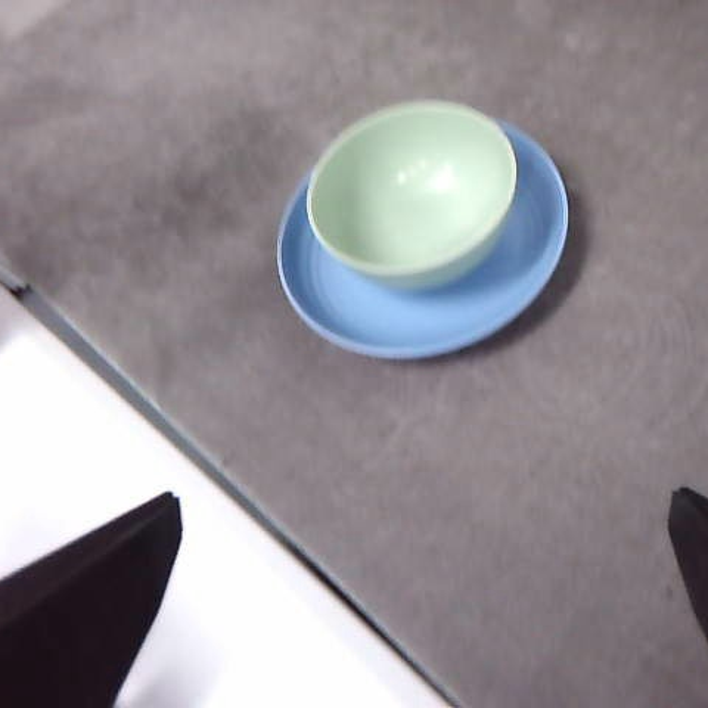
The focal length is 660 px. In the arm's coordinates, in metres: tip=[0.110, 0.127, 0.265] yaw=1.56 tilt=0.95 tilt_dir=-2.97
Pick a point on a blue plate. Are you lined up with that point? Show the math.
Blue plate: pixel (369, 317)
Where the gripper would land if lowered vertically: (547, 674)
Offset right in the image ≈ -0.094 m
Offset up in the image ≈ 0.212 m
Image right, in the arm's axes = (cos(yaw), sin(yaw)) = (cos(1.56), sin(1.56)) = (0.011, 1.000)
Image up, in the arm's axes = (-sin(yaw), cos(yaw)) = (-1.000, 0.011)
Move = offset right · image right + offset up · image up = -0.094 · (0.011, 1.000) + 0.212 · (-1.000, 0.011) = (-0.213, -0.092) m
Target = tip + move = (0.110, 0.127) + (-0.213, -0.092) = (-0.103, 0.035) m
Distance to move = √((-0.213)² + (-0.092)²) = 0.232 m
Lined up (within 0.02 m)? 0.232 ≥ 0.02, so no
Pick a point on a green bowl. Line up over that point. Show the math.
Green bowl: pixel (410, 191)
Where the gripper would land if lowered vertically: (547, 674)
Offset right in the image ≈ -0.064 m
Offset up in the image ≈ 0.308 m
Image right, in the arm's axes = (cos(yaw), sin(yaw)) = (cos(1.56), sin(1.56)) = (0.011, 1.000)
Image up, in the arm's axes = (-sin(yaw), cos(yaw)) = (-1.000, 0.011)
Move = offset right · image right + offset up · image up = -0.064 · (0.011, 1.000) + 0.308 · (-1.000, 0.011) = (-0.309, -0.061) m
Target = tip + move = (0.110, 0.127) + (-0.309, -0.061) = (-0.199, 0.066) m
Distance to move = √((-0.309)² + (-0.061)²) = 0.315 m
Lined up before the move (within 0.02 m)? 0.315 ≥ 0.02, so no
